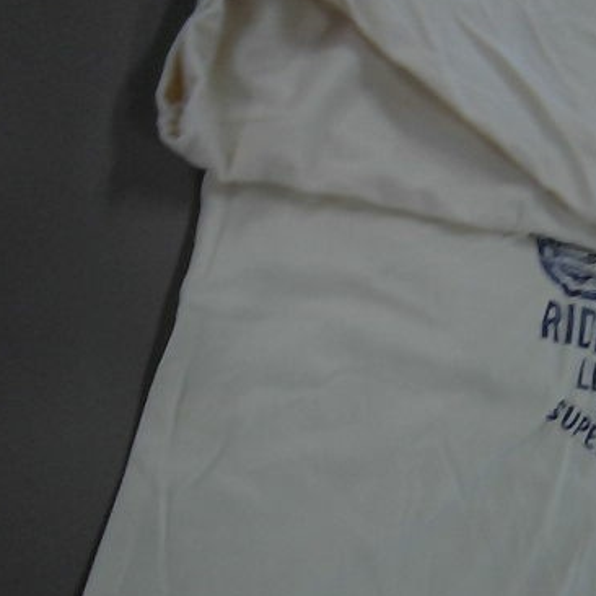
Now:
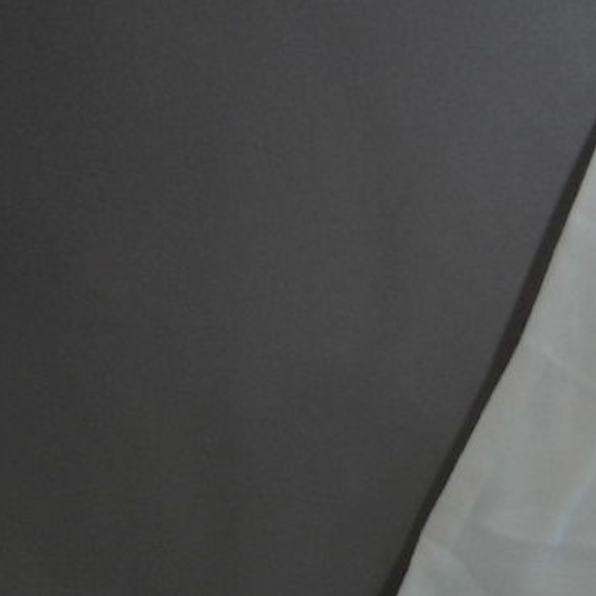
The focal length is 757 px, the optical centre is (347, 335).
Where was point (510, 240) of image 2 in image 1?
out of view
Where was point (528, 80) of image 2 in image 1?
[18, 561]
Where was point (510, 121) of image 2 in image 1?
[5, 595]
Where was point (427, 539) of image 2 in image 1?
out of view
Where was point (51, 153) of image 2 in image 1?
out of view
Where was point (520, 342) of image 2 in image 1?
out of view
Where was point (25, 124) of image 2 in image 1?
out of view
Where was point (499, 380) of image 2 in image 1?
out of view
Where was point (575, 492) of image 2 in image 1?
out of view
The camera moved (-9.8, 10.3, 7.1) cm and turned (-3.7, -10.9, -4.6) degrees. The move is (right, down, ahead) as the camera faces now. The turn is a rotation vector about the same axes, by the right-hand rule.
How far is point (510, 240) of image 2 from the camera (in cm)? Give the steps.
In image 1: out of view, so can't triangulate
Depth by eye ≈ 17.2 cm
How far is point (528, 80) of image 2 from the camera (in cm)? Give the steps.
In image 1: (18, 561)
Lens distortion: small
Corrected for the turn = (18, 561) rotated by (3.7, 10.9, 4.6) degrees = (168, 477)
Shift in y = 477 - 80 = 397 px
Pixels from centre = 477 - 335 = 142 px
Depth = (focal length · move down - pixels from centre · move ahead) / shift = (757 · 10.3 - 142 · 7.1) / 397 = (7797.1 - 1008.2) / 397 = 6788.9 / 397 = 17.1 cm
